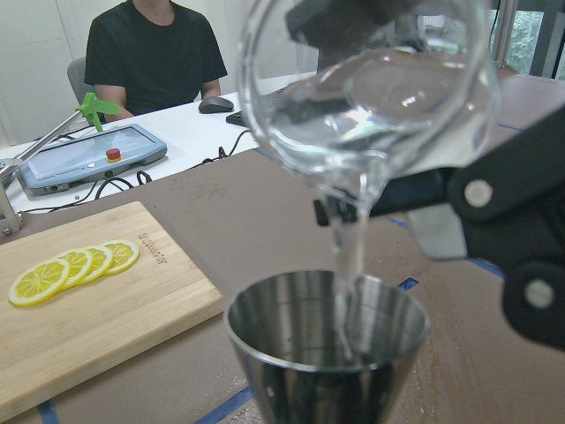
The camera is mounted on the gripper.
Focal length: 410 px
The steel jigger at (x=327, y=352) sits 20 centimeters from the camera.
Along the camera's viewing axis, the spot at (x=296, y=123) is 9 centimeters out.
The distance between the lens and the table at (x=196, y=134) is 109 centimeters.
